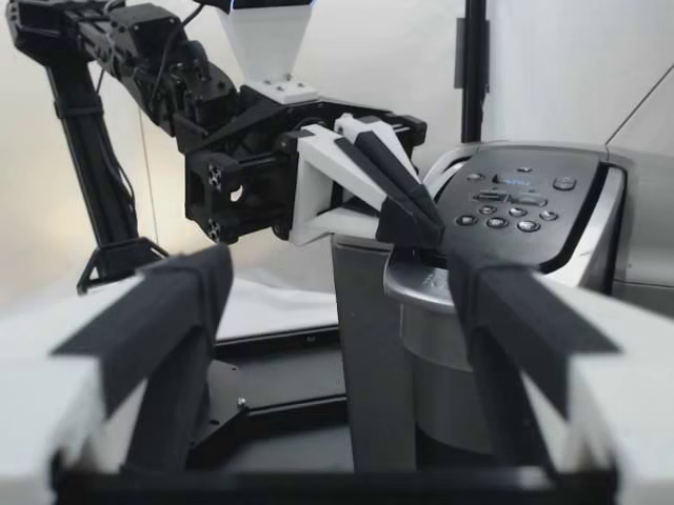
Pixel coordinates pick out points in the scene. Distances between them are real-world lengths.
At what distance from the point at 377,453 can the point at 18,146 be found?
789 mm

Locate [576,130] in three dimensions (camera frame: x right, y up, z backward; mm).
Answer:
(274, 149, -758)

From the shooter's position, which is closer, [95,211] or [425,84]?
[95,211]

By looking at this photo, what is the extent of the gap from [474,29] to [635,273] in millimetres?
609

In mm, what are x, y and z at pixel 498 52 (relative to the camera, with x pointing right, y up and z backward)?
(221, 283, -899)

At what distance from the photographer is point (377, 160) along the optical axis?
1.003 feet

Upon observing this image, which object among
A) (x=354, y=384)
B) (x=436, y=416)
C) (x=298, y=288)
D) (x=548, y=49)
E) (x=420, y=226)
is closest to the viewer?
(x=420, y=226)

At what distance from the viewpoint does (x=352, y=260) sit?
0.434 metres

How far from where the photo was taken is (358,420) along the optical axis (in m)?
0.480

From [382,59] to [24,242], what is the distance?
62.3cm

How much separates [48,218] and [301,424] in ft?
1.886

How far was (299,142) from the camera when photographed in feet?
1.035

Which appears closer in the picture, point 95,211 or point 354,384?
point 354,384

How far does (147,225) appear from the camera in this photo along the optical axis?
1070mm

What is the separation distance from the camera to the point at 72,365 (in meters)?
0.068

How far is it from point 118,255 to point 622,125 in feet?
1.633

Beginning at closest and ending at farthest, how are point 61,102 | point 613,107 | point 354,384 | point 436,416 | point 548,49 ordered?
1. point 436,416
2. point 354,384
3. point 61,102
4. point 613,107
5. point 548,49

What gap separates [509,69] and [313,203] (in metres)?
0.633

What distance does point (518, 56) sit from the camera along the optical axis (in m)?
0.852

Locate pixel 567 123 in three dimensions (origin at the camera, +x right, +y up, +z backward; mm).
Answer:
(269, 160, -774)

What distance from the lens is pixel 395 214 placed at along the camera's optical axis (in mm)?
292

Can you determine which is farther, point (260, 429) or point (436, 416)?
point (260, 429)

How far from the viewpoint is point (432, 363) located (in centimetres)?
33.5
